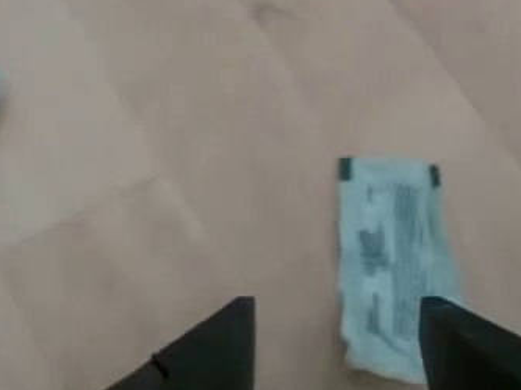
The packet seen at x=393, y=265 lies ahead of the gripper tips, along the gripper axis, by 29 millimetres.
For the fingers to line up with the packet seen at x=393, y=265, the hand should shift 18 millimetres to the right.
